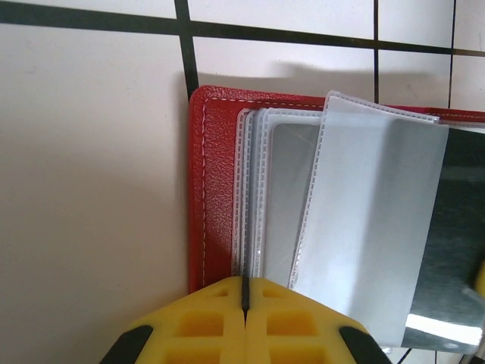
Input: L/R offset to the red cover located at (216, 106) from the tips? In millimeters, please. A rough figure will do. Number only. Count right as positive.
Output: -8
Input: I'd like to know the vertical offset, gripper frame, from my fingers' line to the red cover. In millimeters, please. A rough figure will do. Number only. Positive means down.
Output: -55
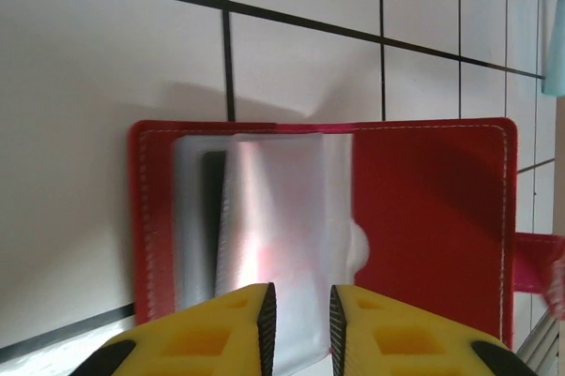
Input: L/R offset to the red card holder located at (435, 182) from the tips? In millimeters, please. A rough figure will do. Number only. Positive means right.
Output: 52
